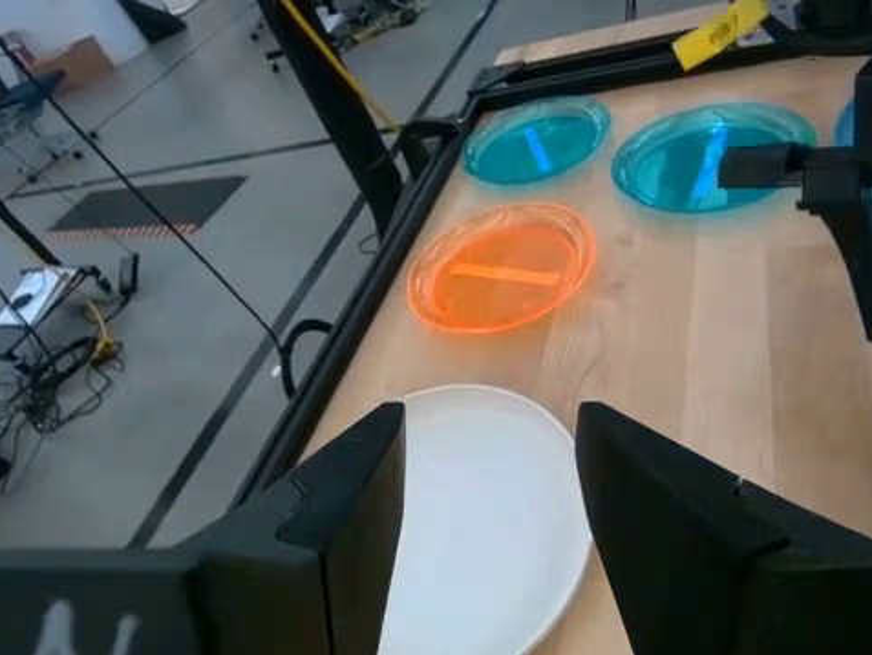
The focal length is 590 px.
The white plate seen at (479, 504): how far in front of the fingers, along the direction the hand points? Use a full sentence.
The forward distance from the fingertips along the approach axis to the white plate seen at (479, 504) is 0.201 meters.
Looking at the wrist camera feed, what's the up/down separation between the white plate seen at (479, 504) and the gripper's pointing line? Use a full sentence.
Viewed through the wrist-mounted camera, the white plate seen at (479, 504) is displaced vertically from the gripper's boresight by 0.160 meters down.
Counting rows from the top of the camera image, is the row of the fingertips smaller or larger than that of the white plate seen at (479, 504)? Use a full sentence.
The row number is smaller for the fingertips.
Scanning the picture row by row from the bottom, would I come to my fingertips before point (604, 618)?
No.
